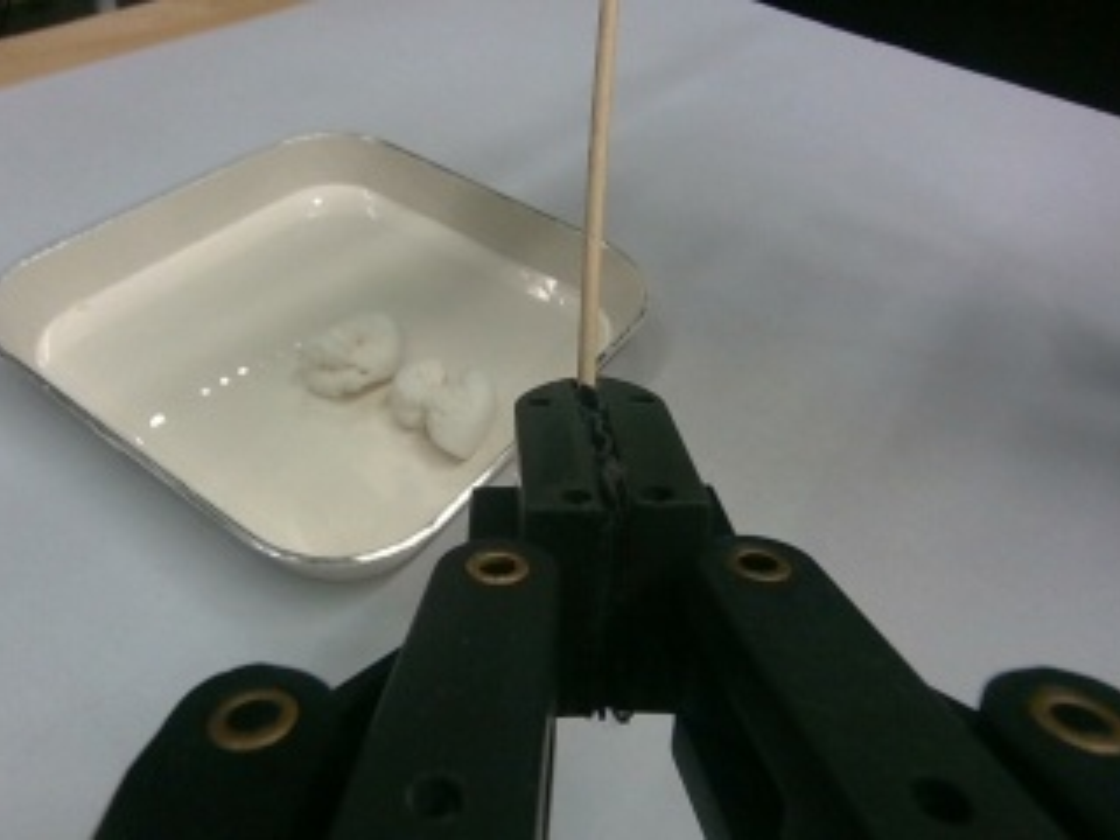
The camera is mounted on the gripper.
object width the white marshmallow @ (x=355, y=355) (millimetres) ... 20
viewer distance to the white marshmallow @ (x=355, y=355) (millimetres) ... 210
